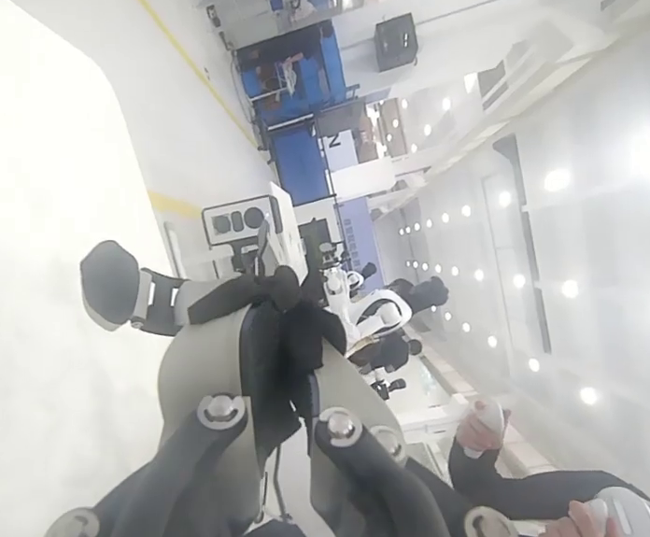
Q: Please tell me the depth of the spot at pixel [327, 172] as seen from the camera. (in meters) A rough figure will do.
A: Its depth is about 5.97 m.
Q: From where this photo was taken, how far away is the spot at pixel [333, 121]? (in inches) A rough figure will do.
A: Close to 228 in.
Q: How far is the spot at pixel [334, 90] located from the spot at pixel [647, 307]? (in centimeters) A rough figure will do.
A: That's roughly 414 cm.
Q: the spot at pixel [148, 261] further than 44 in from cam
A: Nope
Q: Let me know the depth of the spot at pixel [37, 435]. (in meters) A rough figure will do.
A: Approximately 0.30 m.
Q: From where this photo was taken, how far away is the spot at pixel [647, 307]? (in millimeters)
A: About 4473 mm.
